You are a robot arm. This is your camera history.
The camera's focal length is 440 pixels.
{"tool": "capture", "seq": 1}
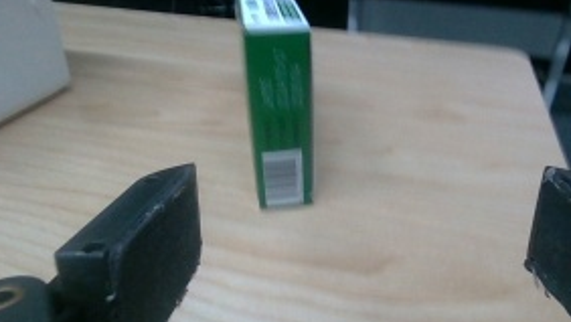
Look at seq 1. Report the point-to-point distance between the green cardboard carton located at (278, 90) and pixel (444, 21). Estimated: 149.2 cm.
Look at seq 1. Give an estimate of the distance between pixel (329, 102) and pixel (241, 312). Looks like 20.2 cm.
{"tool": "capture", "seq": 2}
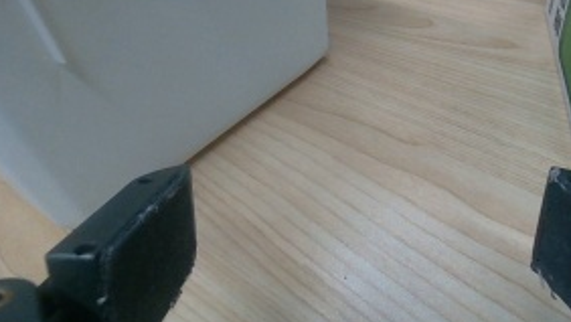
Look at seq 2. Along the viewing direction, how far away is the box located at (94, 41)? Its depth is about 14.1 cm.
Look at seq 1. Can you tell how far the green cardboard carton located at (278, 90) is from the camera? The depth is 19.3 cm.
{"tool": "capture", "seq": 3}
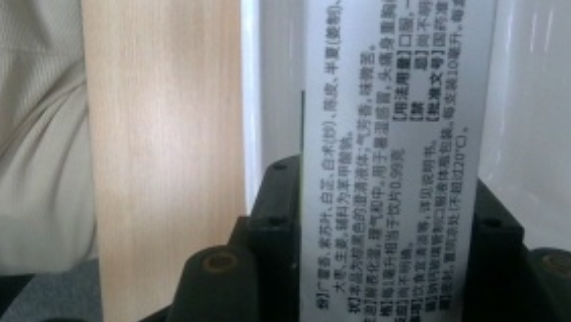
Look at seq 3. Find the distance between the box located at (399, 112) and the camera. 6.7 cm from the camera.
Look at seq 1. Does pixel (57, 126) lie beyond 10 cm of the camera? yes
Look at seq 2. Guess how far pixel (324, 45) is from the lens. Pixel (324, 45) sits about 23.0 cm away.
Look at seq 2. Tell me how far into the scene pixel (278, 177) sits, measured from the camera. It's 18.3 cm away.
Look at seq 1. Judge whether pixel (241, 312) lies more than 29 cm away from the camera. no
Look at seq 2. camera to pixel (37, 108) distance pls About 13.6 cm.
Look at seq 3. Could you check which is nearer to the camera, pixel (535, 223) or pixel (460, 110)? Pixel (460, 110), it seems.
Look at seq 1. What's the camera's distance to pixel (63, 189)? 24.5 cm from the camera.
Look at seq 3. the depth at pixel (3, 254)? Estimated at 38.3 cm.
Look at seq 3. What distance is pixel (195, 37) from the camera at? Somewhere near 30.2 cm.
